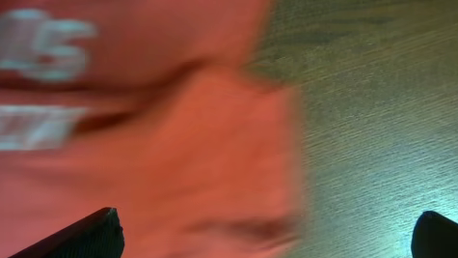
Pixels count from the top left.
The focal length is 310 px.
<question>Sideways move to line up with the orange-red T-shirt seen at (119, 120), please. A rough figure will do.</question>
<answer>12 cm to the left.</answer>
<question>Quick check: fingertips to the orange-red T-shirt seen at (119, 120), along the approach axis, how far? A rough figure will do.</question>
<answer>Around 15 cm.</answer>
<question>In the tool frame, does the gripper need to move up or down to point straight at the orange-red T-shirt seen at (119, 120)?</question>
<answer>Down.</answer>
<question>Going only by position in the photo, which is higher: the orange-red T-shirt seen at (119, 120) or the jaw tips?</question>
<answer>The orange-red T-shirt seen at (119, 120).</answer>
